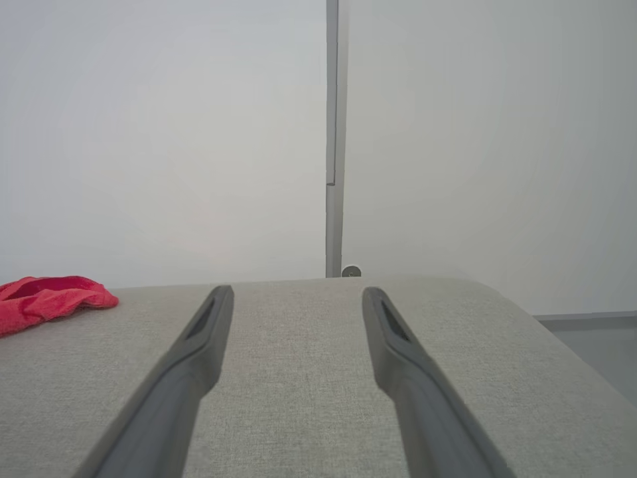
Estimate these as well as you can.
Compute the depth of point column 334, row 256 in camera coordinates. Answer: approx. 695 mm
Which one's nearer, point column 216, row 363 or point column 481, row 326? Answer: point column 216, row 363
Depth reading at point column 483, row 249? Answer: approx. 743 mm
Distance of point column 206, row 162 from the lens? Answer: approx. 558 mm
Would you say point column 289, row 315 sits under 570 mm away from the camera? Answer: yes
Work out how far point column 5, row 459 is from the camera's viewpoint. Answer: approx. 197 mm
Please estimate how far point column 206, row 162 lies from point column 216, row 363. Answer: approx. 529 mm
